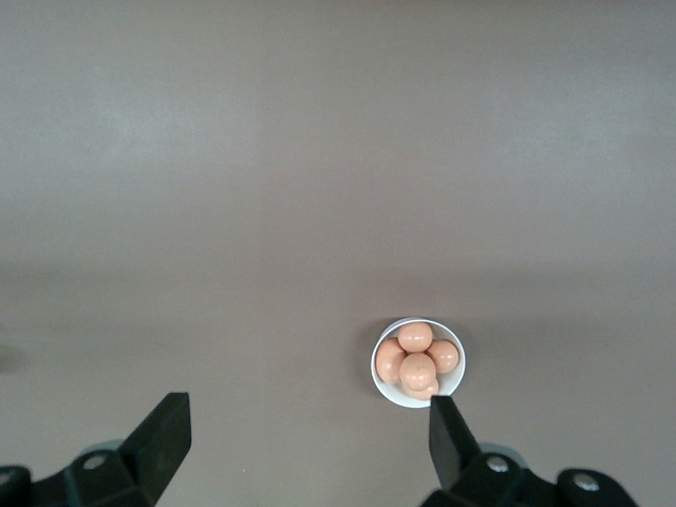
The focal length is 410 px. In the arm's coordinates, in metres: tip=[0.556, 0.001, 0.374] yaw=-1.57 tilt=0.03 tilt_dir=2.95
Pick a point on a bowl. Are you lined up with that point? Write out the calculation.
Bowl: pixel (418, 363)
Where the gripper would land: (331, 259)
Offset right in the picture ≈ 0.104 m
Offset up in the picture ≈ -0.118 m
Picture right, in the arm's axes = (cos(yaw), sin(yaw)) = (cos(-1.57), sin(-1.57)) = (0.001, -1.000)
Picture up, in the arm's axes = (-sin(yaw), cos(yaw)) = (1.000, 0.001)
Move = offset right × picture right + offset up × picture up = 0.104 × (0.001, -1.000) + (-0.118) × (1.000, 0.001) = (-0.118, -0.104) m
New position = tip + move = (0.556, 0.001) + (-0.118, -0.104) = (0.438, -0.103) m
Distance to move = √((-0.118)² + (-0.104)²) = 0.157 m
Lined up (within 0.02 m)? 0.157 ≥ 0.02, so no
